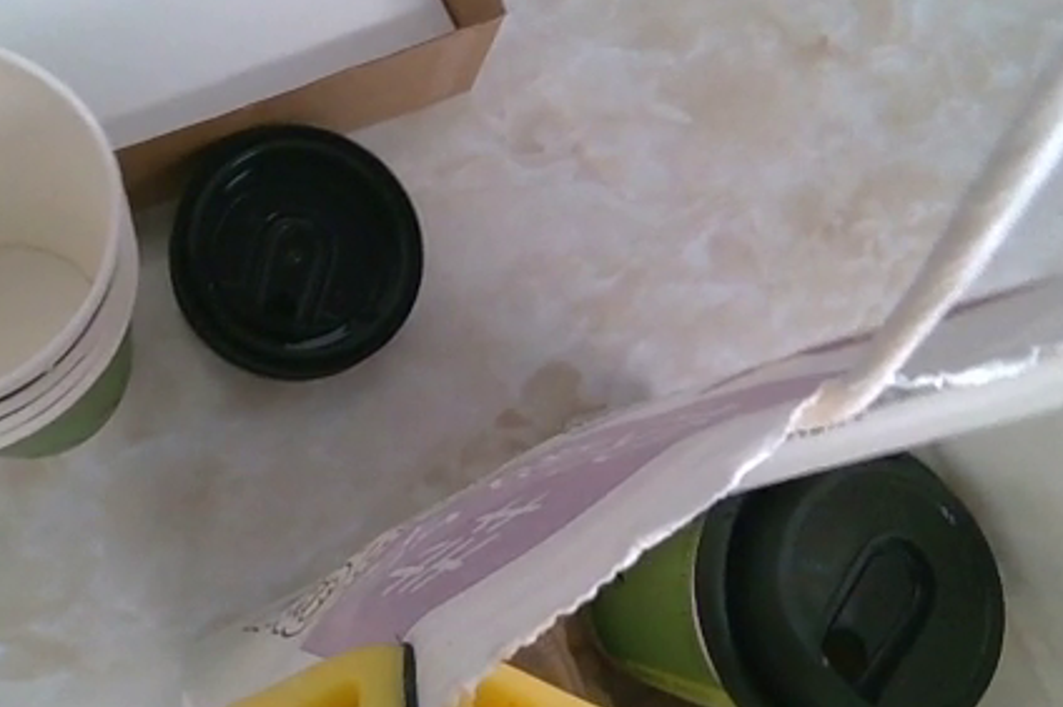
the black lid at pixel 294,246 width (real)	8.9 cm
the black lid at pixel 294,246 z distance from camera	36.1 cm
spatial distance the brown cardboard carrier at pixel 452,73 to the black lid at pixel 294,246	9.6 cm
